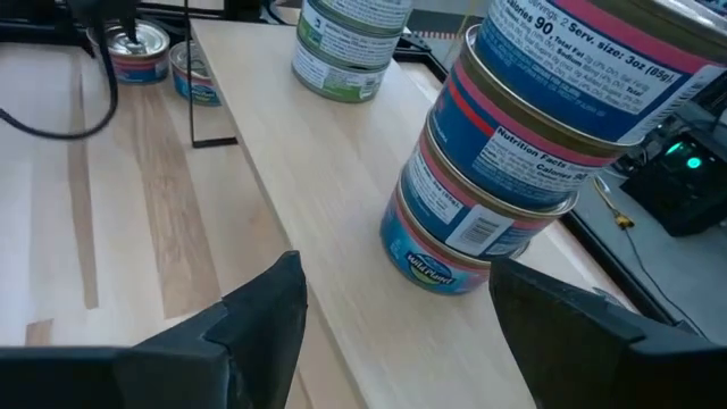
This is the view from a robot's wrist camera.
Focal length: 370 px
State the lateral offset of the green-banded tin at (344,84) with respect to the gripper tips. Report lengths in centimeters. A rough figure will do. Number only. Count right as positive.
-3

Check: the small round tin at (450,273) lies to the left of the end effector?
No

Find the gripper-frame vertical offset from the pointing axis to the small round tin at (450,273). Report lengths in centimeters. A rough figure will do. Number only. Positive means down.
5

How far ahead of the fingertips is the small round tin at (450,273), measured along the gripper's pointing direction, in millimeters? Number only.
79

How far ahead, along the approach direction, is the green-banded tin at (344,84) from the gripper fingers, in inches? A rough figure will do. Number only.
9

